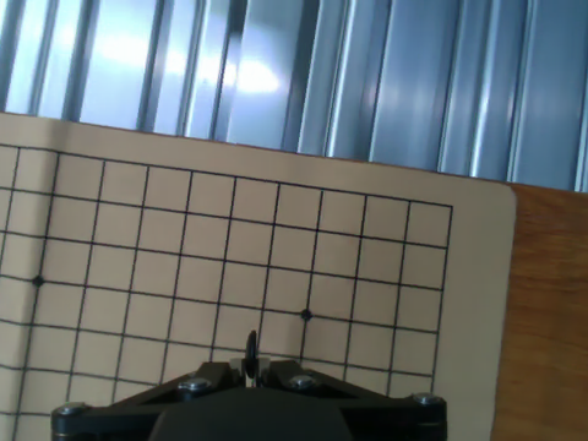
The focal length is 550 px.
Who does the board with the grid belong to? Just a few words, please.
Can't tell from the photo.
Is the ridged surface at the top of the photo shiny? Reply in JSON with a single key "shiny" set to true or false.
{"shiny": true}
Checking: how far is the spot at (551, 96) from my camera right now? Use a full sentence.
Along the camera's viewing axis, the spot at (551, 96) is 32.1 centimetres out.
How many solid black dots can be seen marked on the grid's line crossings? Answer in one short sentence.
There are two black dots visible on the grid.
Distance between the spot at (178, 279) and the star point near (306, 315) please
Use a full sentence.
The straight-line distance between the spot at (178, 279) and the star point near (306, 315) is 7.1 centimetres.
